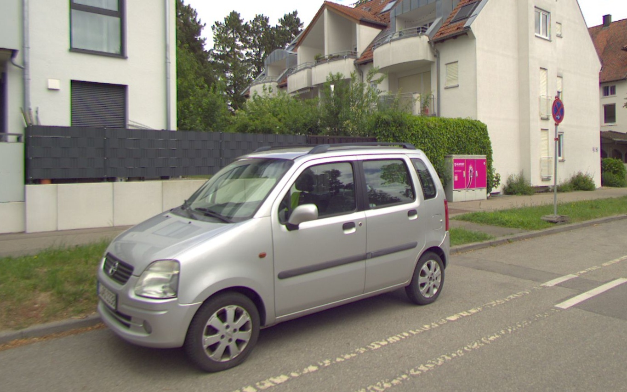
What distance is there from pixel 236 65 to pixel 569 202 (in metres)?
43.1

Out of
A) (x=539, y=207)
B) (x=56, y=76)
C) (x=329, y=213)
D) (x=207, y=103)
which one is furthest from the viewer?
(x=207, y=103)

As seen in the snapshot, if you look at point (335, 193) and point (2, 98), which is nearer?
point (335, 193)

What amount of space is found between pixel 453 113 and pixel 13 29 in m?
15.1

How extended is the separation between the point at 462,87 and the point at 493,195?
4.50m

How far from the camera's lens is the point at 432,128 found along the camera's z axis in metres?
14.8

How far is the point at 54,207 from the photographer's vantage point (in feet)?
30.9

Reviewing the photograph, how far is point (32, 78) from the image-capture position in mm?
10041

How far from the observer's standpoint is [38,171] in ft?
30.4

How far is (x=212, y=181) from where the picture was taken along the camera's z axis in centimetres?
455

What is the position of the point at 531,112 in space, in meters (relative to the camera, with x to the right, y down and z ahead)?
(9.50, -3.48, 18.97)

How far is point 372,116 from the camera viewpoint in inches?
572

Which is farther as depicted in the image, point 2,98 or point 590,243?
point 2,98

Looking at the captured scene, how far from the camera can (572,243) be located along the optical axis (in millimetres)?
8140

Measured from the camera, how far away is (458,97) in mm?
18337

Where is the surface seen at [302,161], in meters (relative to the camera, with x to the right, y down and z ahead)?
(-0.08, -0.29, 3.92)

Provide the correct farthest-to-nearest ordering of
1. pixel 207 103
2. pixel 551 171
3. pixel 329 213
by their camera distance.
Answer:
pixel 207 103 → pixel 551 171 → pixel 329 213

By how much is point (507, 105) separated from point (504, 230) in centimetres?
1143

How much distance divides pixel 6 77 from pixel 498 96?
54.2 feet

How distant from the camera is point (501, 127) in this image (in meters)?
18.5

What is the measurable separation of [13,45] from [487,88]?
51.3 ft

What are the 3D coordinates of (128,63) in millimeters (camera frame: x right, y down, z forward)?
(-4374, -3056, 11099)

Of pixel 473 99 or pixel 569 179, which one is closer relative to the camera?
pixel 473 99
